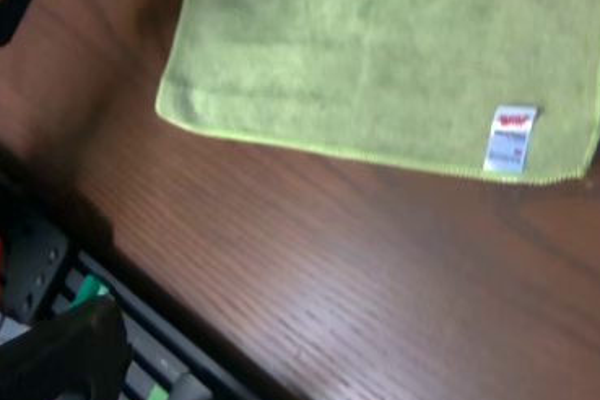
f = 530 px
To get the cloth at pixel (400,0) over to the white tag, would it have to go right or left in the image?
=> Right
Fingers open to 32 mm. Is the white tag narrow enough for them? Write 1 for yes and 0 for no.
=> 1
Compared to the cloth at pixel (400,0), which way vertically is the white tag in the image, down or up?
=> Down
